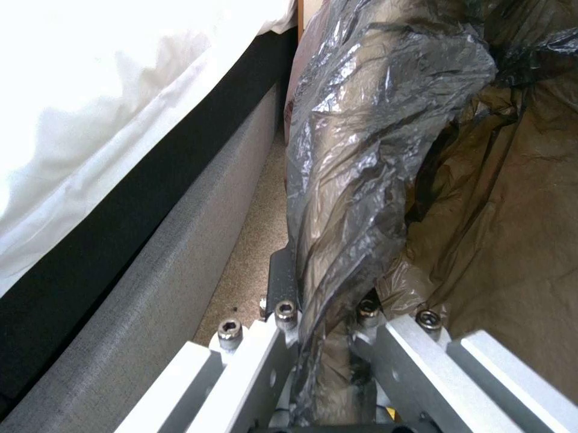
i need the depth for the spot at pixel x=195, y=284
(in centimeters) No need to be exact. 49cm.
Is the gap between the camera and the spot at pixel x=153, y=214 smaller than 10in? No.
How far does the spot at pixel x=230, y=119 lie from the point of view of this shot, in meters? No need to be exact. 0.54m.
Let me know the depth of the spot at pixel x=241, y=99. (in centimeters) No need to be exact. 56cm.
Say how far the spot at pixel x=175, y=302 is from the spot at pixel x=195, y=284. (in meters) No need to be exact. 0.06m.
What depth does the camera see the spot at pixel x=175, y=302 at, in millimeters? 440mm.
